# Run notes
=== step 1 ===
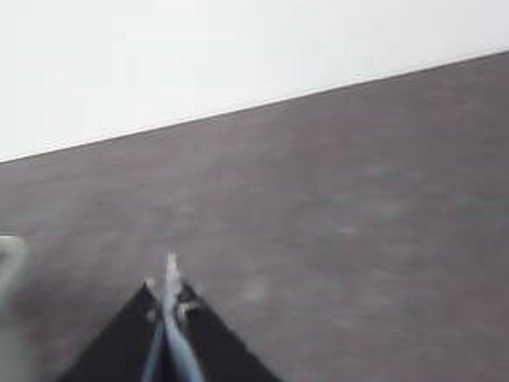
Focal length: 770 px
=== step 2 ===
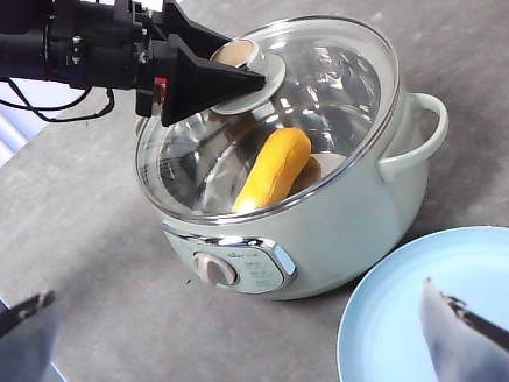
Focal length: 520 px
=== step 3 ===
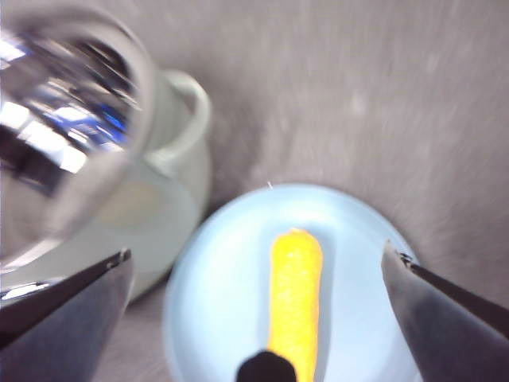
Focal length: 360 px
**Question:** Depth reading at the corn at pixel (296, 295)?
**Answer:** approximately 26.0 cm

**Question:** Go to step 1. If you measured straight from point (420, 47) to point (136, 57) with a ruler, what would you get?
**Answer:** approximately 29.1 cm

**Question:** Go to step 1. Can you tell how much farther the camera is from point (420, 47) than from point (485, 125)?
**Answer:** approximately 12.4 cm

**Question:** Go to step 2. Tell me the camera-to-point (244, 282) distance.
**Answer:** approximately 40.5 cm

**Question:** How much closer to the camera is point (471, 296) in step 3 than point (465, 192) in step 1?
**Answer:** 47.7 cm

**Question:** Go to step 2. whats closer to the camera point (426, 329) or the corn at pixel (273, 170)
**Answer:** point (426, 329)

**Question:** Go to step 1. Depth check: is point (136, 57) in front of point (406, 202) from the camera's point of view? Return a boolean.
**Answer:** false

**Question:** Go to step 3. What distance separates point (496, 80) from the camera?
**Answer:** approximately 34.2 cm

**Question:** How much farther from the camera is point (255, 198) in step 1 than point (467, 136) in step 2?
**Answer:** 14.3 cm

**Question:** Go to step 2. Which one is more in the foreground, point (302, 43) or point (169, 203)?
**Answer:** point (169, 203)

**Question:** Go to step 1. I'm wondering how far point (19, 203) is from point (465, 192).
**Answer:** approximately 45.1 cm

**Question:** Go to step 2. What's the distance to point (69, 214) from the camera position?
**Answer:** approximately 69.3 cm

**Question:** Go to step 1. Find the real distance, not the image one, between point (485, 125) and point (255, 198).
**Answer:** approximately 19.4 cm

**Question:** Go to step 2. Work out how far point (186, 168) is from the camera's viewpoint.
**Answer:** approximately 48.2 cm

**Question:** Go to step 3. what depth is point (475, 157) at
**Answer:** approximately 31.4 cm

